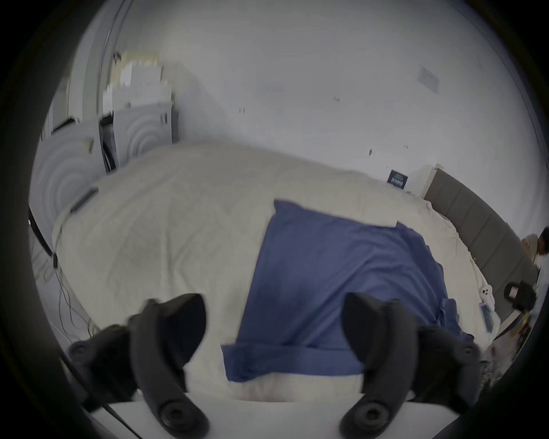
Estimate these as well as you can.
<question>which is deeper point [361, 285] or point [296, 141]</question>
<answer>Point [296, 141].</answer>
<question>farther from camera: point [331, 164] or point [304, 249]?</question>
<answer>Point [331, 164].</answer>
<question>What's the range from the camera to point [258, 89]?</question>
<answer>Around 89.0 cm.</answer>
